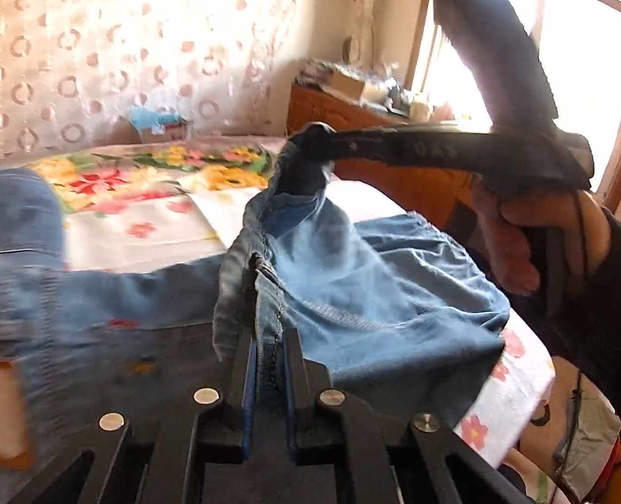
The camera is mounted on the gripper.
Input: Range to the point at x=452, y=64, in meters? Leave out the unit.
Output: 1.457
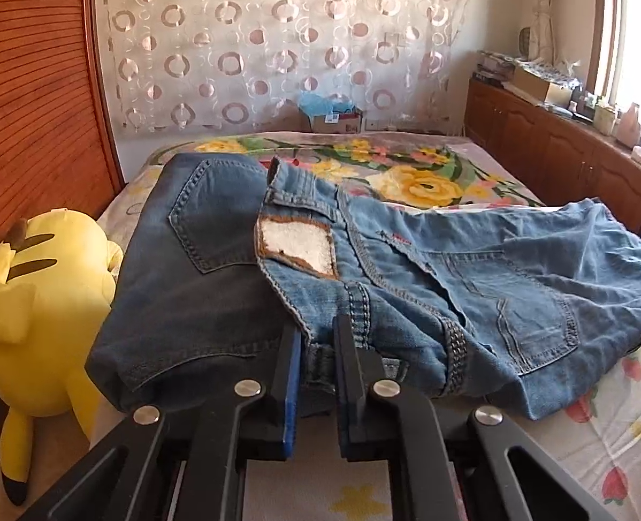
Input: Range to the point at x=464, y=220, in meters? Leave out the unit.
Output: 0.320
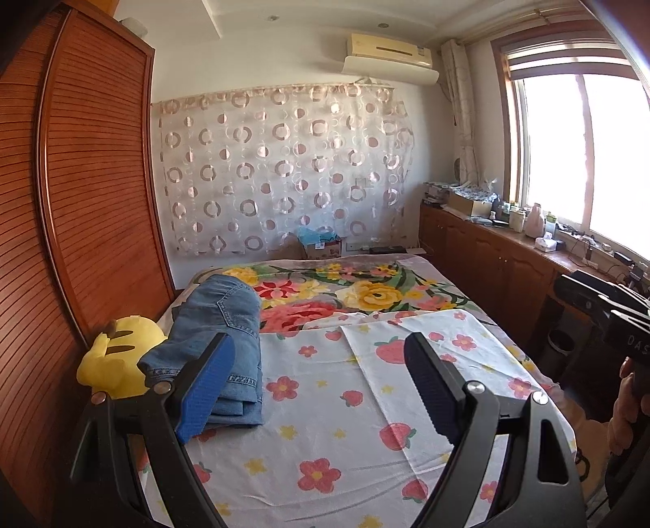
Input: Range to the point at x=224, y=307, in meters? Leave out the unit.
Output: 0.398
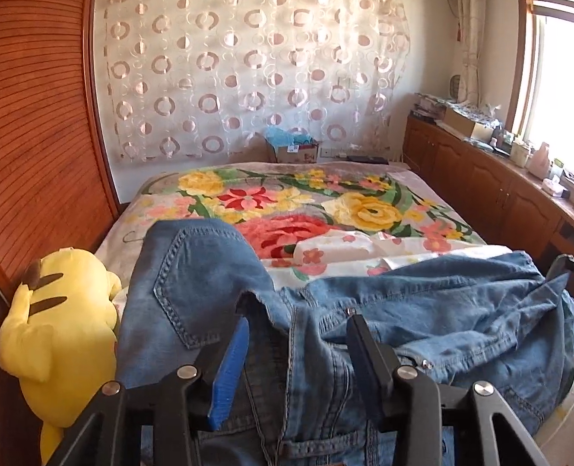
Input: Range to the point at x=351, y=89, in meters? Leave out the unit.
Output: 1.681
